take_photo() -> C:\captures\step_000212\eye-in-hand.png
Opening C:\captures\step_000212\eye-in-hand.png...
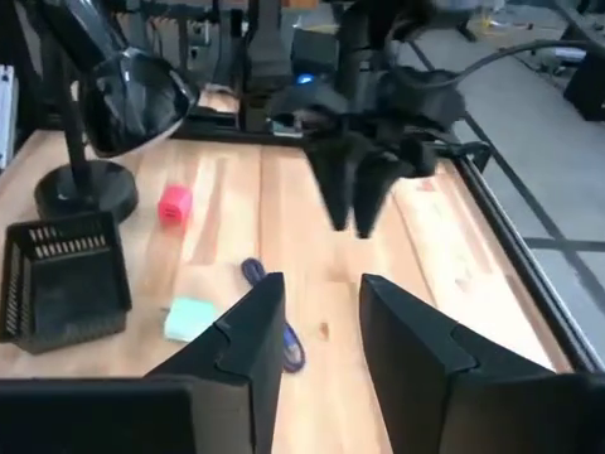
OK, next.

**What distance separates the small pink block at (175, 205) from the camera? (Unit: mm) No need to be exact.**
approx. 519 millimetres

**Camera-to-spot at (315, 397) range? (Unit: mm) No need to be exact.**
approx. 396 millimetres

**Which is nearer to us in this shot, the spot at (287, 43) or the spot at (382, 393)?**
the spot at (382, 393)

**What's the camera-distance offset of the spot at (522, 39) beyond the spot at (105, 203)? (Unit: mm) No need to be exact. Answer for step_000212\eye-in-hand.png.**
approx. 3550 millimetres

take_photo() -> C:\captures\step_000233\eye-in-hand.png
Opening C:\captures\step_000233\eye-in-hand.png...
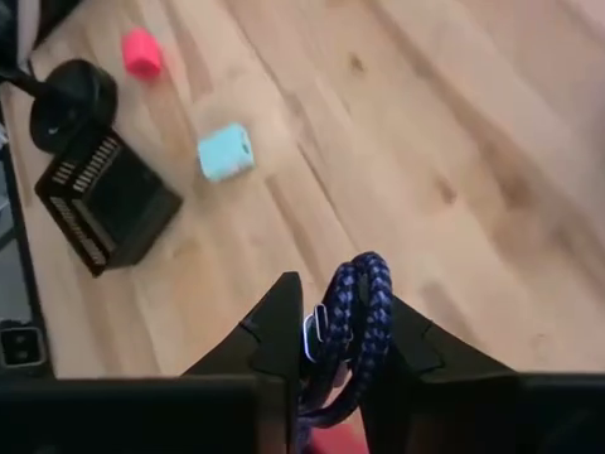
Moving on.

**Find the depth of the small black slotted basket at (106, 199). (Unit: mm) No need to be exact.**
approx. 455 millimetres

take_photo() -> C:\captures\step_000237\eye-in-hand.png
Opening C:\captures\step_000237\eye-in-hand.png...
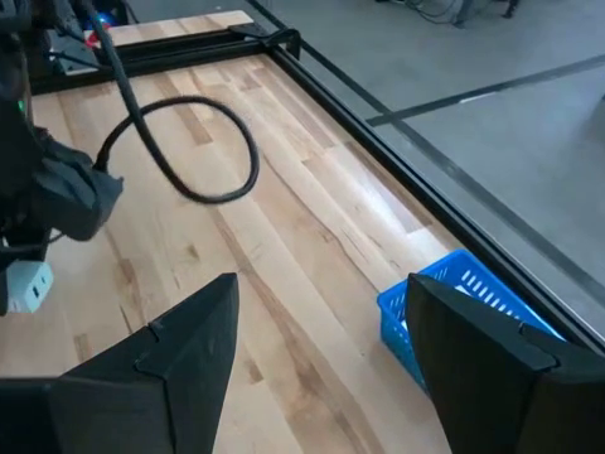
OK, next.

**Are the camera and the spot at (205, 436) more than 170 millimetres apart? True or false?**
false

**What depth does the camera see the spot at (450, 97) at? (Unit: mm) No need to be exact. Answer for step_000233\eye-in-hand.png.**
approx. 324 millimetres

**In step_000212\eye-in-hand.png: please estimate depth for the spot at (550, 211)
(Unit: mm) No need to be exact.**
approx. 2126 millimetres

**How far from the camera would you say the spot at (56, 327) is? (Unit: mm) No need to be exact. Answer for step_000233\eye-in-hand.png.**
approx. 452 millimetres

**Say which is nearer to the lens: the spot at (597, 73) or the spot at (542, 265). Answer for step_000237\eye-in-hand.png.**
the spot at (542, 265)

